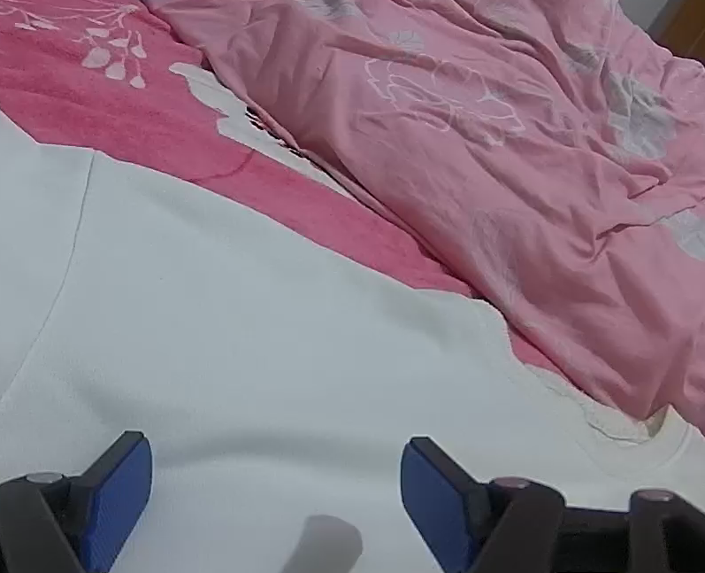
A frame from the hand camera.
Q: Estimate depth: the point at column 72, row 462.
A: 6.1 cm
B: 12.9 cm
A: B
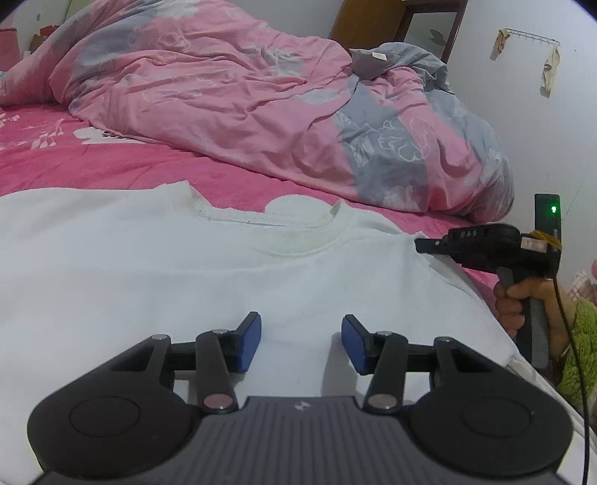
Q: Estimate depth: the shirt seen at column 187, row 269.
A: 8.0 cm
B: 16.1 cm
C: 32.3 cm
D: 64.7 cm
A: B
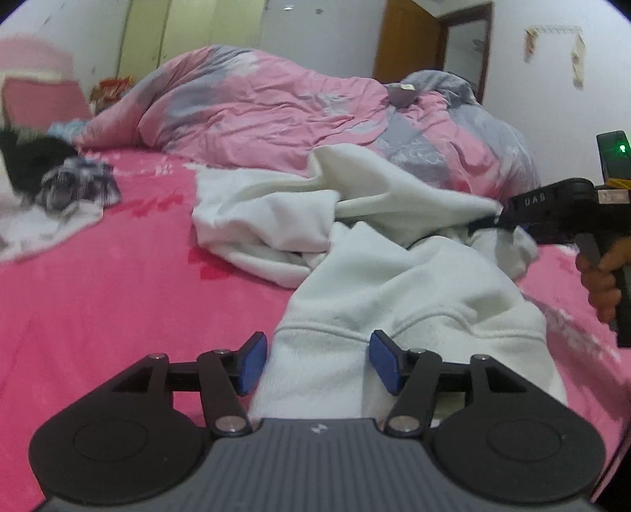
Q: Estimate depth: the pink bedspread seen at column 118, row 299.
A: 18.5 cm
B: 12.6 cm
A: A
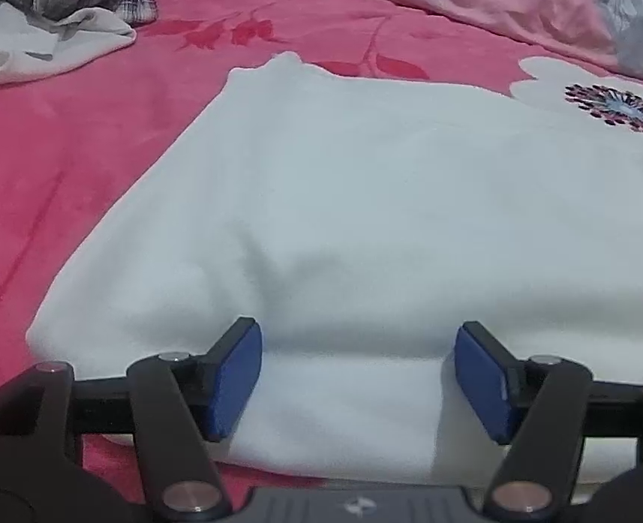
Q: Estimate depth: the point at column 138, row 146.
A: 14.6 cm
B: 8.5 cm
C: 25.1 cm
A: C
